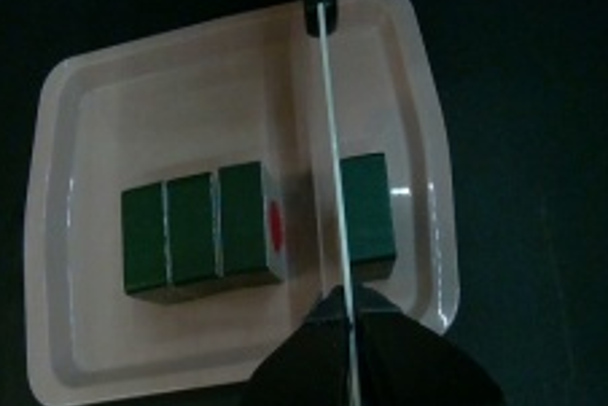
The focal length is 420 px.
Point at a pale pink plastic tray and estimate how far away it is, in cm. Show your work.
Pixel: (246, 87)
Edges: (29, 215), (313, 196)
Size in the image = sqrt((313 - 29)^2 + (215 - 196)^2) = 285 px
True size ≈ 13.8 cm
Distance = focal length * true size / size in the image = 420 * 13.8 / 285 = 20.3 cm
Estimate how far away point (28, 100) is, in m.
0.23
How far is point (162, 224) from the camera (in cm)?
16.9
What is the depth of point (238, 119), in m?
0.21
